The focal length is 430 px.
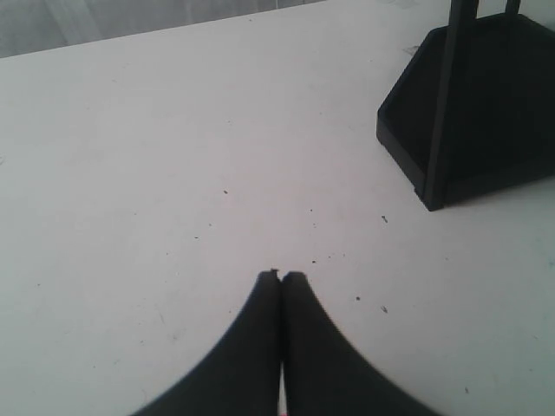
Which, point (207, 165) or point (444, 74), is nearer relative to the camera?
point (444, 74)

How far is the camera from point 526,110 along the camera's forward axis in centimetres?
37.6

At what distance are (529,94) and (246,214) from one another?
0.906 feet

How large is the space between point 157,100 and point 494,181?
38.3cm

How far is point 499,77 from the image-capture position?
412mm

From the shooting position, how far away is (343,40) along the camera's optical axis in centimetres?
58.1

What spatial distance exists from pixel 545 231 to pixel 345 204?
0.144 metres

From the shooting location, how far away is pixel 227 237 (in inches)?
13.59

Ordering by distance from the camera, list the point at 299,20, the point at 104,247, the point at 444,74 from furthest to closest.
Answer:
the point at 299,20
the point at 104,247
the point at 444,74

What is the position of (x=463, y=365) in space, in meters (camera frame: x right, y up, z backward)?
(0.107, -0.101, -0.246)

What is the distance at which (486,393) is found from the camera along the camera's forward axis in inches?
9.20

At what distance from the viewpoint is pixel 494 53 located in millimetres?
440

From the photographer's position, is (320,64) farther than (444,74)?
Yes

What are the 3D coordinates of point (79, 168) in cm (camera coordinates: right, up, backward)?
(-20.3, 2.1, -44.4)

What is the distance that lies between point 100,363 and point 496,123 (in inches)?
14.10

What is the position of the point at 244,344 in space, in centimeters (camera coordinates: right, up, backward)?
(-0.6, -2.9, -8.1)

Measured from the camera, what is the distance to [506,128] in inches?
14.36

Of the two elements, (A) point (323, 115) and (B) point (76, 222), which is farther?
(A) point (323, 115)

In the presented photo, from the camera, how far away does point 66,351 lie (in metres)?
0.285

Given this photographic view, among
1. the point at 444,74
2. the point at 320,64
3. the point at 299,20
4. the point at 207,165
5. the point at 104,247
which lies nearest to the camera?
the point at 444,74

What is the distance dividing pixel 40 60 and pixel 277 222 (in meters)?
0.514

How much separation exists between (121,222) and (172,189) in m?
0.053

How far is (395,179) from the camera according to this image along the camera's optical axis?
0.372 metres
